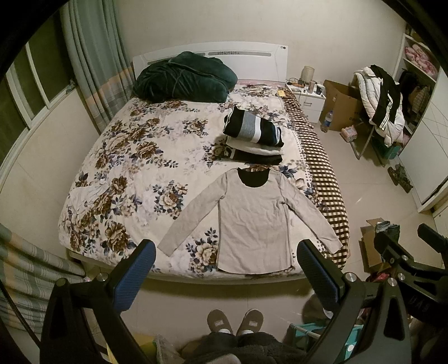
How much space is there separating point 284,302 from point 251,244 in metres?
0.62

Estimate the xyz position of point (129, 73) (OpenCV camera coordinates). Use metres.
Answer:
(-1.167, -1.436, 1.503)

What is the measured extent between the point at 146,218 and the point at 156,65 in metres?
1.54

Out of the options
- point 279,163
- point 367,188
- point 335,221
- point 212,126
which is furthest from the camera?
point 367,188

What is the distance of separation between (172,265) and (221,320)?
0.55 meters

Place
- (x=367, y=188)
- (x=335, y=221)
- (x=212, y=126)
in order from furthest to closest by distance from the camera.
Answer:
(x=367, y=188) > (x=212, y=126) > (x=335, y=221)

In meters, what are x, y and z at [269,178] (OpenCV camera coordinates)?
(0.228, -0.054, 0.851)

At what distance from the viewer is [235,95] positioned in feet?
4.60

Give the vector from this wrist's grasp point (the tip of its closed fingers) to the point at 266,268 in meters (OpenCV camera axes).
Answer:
(0.176, 0.290, 0.514)

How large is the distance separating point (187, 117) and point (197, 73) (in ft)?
1.65

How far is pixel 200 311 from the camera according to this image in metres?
0.88

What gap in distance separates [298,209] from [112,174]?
1075 millimetres

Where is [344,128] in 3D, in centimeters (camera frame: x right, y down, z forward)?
(159.4, -82.3, 177.0)

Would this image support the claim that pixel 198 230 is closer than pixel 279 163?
Yes

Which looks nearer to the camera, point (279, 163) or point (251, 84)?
point (279, 163)

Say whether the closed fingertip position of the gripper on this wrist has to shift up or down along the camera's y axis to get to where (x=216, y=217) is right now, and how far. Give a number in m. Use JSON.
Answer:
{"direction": "down", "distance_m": 0.089}

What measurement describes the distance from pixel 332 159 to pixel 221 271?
5.424 ft

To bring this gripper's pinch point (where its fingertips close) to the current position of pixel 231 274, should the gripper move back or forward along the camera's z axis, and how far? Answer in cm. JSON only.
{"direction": "forward", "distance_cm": 51.7}

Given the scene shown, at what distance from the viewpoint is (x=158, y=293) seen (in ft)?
3.08

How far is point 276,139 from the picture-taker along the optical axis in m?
0.82

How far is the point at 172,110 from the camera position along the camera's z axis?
49.86 inches

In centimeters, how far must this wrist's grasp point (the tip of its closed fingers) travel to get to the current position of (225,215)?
63.6

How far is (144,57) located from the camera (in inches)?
55.39

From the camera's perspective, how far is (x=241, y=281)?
679 millimetres

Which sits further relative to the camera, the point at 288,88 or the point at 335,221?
the point at 288,88

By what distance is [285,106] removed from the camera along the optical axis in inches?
50.93

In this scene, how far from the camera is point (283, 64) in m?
1.51
